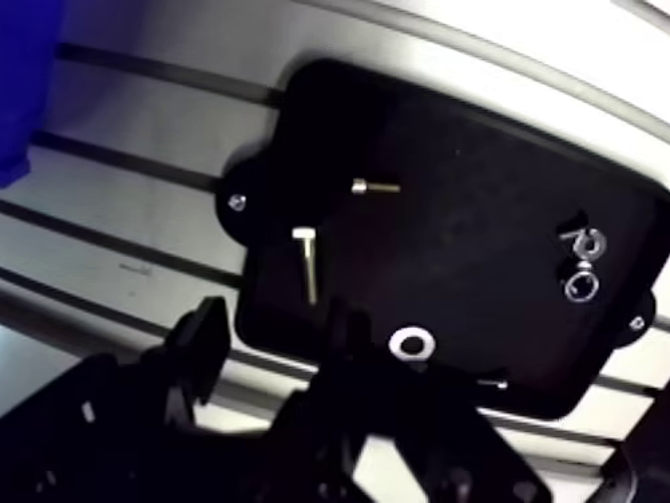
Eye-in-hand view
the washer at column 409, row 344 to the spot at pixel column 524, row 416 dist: 8.4 centimetres
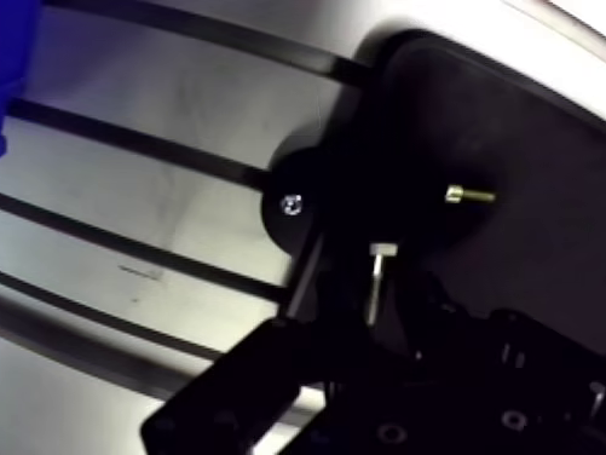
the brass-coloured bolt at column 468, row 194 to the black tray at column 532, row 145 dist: 3.2 centimetres
